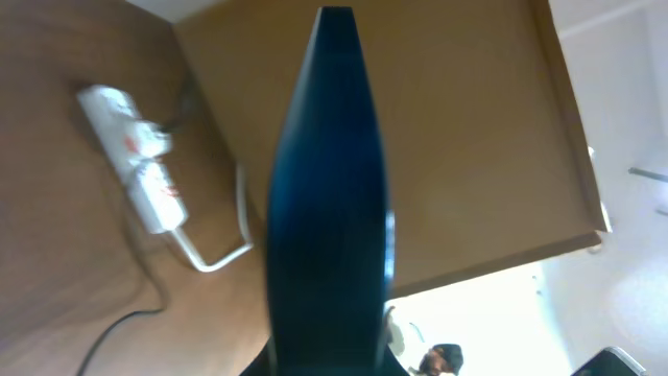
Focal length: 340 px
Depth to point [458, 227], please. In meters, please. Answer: 0.819 meters
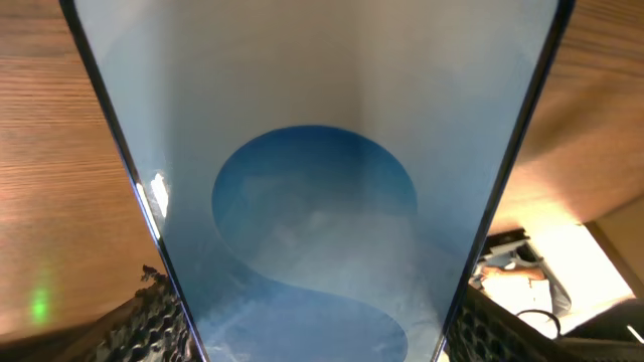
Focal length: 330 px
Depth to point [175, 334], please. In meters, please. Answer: 0.094 meters
